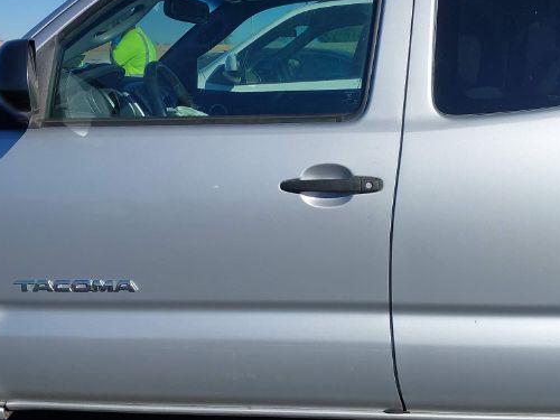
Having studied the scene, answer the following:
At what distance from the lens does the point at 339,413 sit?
2.58 metres

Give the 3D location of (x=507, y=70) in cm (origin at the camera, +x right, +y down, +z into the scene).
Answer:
(69, -43, 242)

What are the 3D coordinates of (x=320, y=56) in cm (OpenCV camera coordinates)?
(14, -51, 269)

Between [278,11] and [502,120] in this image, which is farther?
[278,11]

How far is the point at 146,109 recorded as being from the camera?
9.05ft

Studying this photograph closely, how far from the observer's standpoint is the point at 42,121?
2577 millimetres

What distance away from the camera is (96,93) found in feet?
9.02

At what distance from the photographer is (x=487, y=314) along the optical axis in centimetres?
238

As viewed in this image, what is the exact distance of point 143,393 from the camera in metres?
2.62

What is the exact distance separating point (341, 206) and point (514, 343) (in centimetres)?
66

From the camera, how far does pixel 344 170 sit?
2.35m

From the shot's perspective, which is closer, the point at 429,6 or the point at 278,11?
the point at 429,6

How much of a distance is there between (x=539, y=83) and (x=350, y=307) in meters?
0.88

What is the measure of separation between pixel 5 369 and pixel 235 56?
1328 millimetres

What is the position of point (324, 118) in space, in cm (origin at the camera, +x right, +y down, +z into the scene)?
(13, -28, 244)

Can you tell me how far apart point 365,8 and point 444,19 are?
0.26 metres

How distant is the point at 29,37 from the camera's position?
8.48 ft

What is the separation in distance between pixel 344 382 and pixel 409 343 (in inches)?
9.5

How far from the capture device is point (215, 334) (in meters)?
2.50

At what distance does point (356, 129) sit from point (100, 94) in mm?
929
